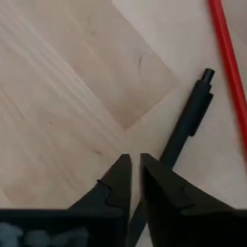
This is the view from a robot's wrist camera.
Question: which way in the cam pic up or down so the jaws face the red pencil at (239, 103)
(A) down (B) up
Answer: B

Question: remaining TCP advance to the black pen at (187, 120)?
(A) 0.008 m (B) 0.004 m (C) 0.018 m (D) 0.039 m
Answer: D

Question: Please say whether the black pen at (187, 120) lies to the right of the robot's hand.
(A) No (B) Yes
Answer: B

Question: Robot self-check: advance 0.1 m in gripper direction; still short of the red pencil at (239, 103)?
(A) Yes (B) No
Answer: B

Question: Operator question: is the red pencil at (239, 103) to the gripper's left in this view?
(A) No (B) Yes
Answer: A

